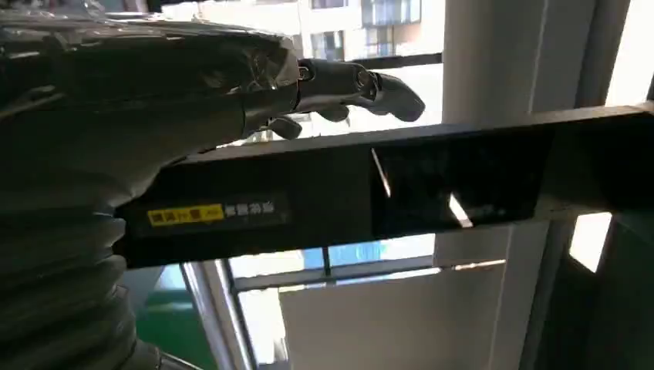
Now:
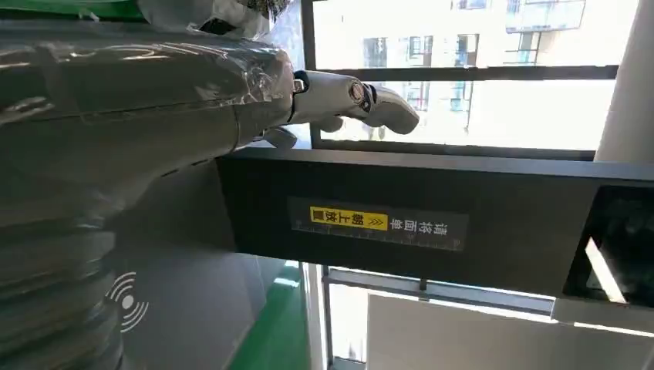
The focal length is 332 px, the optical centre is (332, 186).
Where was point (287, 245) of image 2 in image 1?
[136, 253]
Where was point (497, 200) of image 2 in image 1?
[303, 174]
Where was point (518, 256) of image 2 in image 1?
[333, 216]
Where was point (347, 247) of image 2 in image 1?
[194, 241]
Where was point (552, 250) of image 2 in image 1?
[355, 206]
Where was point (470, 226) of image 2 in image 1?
[290, 199]
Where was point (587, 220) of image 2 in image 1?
[370, 177]
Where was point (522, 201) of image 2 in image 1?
[321, 171]
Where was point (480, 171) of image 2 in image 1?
[283, 152]
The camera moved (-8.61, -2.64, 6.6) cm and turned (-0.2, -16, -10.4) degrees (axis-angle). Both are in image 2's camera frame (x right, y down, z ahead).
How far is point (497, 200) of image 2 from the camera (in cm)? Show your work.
In image 1: (303, 174)
Lens distortion: small
With the camera's turn undone = (303, 174) rotated by (0.2, 16, 10.4) degrees = (399, 176)
Shift in x = 399 - 497 = -98 px
Pixels from centre = 399 - 332 = 67 px
Depth = (focal length * move right - pixels from centre * move ahead) / shift = (332 * (-8.61) - 67 * 6.6) / (-98) = (-2858.52 - 442.2) / (-98) = -3300.72 / (-98) = 33.7 cm
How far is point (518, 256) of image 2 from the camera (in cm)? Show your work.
In image 1: (333, 216)
Lens distortion: small
With the camera's turn undone = (333, 216) rotated by (0.2, 16, 10.4) degrees = (422, 224)
Shift in x = 422 - 518 = -96 px
Pixels from centre = 422 - 332 = 90 px
Depth = (focal length * move right - pixels from centre * move ahead) / shift = (332 * (-8.61) - 90 * 6.6) / (-96) = (-2858.52 - 594) / (-96) = -3452.52 / (-96) = 36.0 cm
